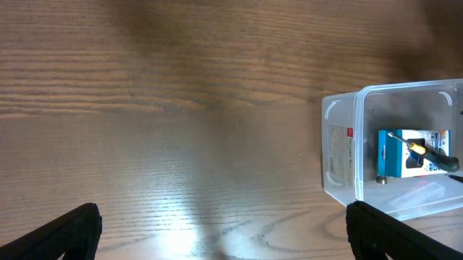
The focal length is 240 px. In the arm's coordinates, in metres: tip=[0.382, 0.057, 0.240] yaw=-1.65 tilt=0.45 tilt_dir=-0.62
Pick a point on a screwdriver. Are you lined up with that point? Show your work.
Screwdriver: at (426, 151)
Spot straight below the gripper: (190, 141)
Gap right in the image ~ 0.374 m
Gap up in the image ~ -0.019 m
Image right, in the arm's axes = (cos(yaw), sin(yaw)) = (cos(-1.65), sin(-1.65)) = (-0.079, -0.997)
Image up, in the arm's axes = (-sin(yaw), cos(yaw)) = (0.997, -0.079)
Move = gap right * image right + gap up * image up = 0.374 * (-0.079, -0.997) + (-0.019) * (0.997, -0.079) = (-0.048, -0.371) m
New position = tip + move = (0.382, 0.057) + (-0.048, -0.371) = (0.334, -0.314) m
Distance to move = sqrt((-0.048)**2 + (-0.371)**2) = 0.374 m
Lined up (within 0.02 m)? 0.374 >= 0.02, so no
